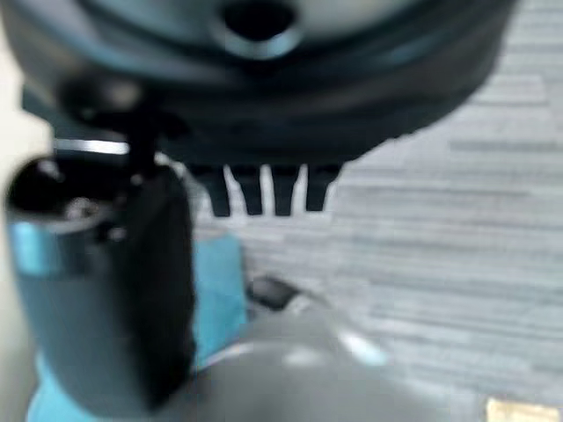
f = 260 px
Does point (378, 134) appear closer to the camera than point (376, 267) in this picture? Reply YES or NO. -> YES
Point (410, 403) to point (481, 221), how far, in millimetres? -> Roughly 570 mm
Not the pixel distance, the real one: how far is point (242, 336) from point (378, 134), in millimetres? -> Roughly 126 mm
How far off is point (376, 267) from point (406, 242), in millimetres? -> Roughly 90 mm
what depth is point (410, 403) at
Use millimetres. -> Roughly 142 mm
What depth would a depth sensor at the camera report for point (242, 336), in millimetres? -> Roughly 146 mm
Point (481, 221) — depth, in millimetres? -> Roughly 572 mm
